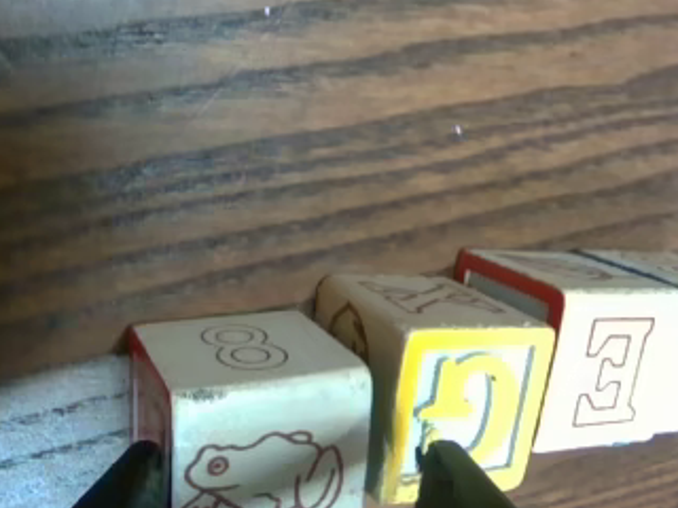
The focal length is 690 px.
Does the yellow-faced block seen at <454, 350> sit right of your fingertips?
Yes.
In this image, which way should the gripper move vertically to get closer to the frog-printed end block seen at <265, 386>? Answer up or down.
up
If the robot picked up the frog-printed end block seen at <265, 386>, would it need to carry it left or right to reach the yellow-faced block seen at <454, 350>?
right
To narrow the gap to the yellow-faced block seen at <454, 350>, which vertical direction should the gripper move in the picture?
up
